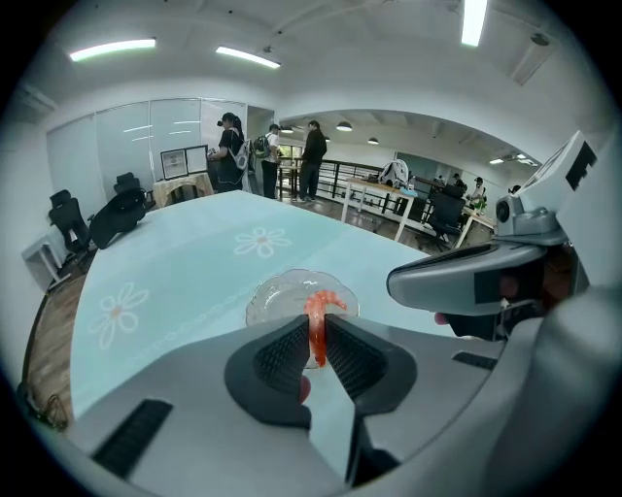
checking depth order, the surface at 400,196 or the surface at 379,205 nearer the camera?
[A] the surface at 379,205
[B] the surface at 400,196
B

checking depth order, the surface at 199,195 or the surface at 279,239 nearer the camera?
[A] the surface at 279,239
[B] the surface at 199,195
A

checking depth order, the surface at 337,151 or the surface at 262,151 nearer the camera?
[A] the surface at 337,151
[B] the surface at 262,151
B

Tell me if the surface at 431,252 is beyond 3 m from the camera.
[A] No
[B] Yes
A

